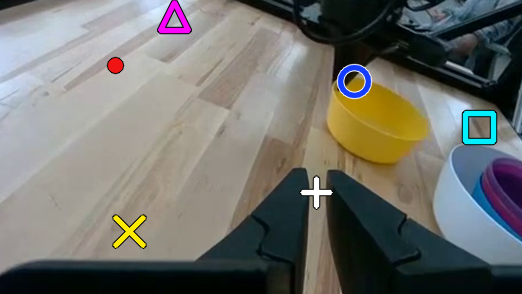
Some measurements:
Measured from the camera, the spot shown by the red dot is 15.1 inches away.
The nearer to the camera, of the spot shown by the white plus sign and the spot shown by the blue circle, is the spot shown by the white plus sign.
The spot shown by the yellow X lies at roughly 9.5 inches from the camera.
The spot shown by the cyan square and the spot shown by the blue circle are 12.5 inches apart.
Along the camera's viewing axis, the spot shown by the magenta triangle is 21.7 inches out.
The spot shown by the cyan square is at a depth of 24.2 inches.
